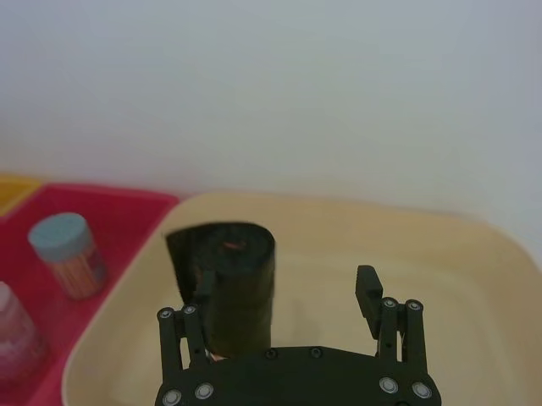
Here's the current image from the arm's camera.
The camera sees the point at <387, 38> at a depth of 0.270m.
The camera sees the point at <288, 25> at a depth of 0.280m.
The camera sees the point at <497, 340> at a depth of 0.288m.
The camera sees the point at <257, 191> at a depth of 0.401m.
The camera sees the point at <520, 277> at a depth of 0.292m.
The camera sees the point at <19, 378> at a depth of 0.266m.
